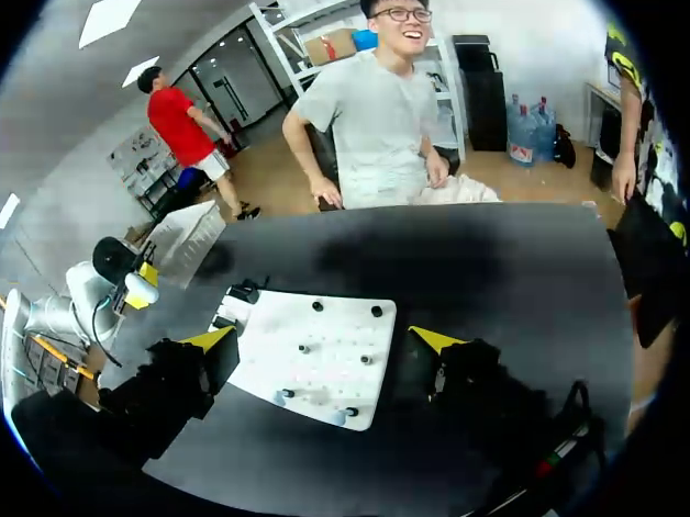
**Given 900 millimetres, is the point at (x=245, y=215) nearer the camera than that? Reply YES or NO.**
NO.

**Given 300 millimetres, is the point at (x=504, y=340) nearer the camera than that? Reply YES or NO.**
YES.

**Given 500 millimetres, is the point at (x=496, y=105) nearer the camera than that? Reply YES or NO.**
NO.

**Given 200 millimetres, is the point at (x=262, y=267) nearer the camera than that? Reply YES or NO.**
NO.

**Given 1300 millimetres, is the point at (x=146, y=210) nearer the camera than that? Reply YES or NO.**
NO.

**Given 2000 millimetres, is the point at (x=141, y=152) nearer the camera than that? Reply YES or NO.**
NO.

